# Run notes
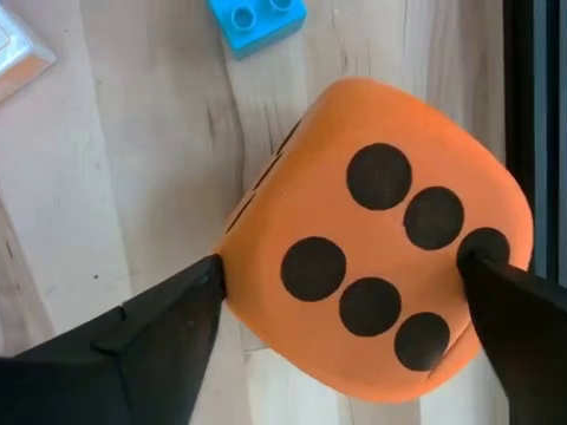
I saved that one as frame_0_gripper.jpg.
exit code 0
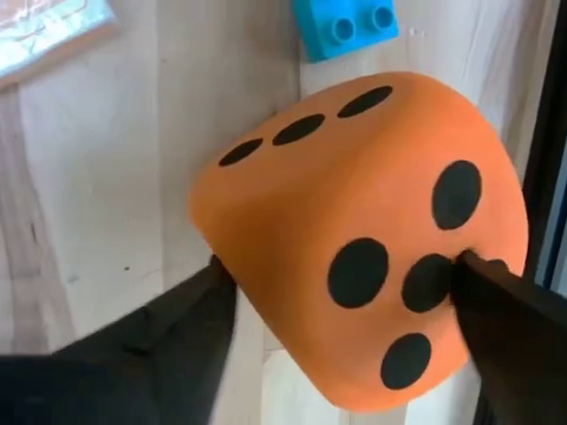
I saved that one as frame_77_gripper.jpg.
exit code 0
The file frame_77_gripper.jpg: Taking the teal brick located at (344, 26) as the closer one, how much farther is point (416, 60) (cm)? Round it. Around 2 centimetres, I think.
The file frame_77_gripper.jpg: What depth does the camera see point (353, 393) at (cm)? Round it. 9 centimetres from the camera.
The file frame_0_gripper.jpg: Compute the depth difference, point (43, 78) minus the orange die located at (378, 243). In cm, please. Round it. Around 4 centimetres deeper.
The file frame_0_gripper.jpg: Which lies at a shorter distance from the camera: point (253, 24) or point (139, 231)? The closer one is point (253, 24).
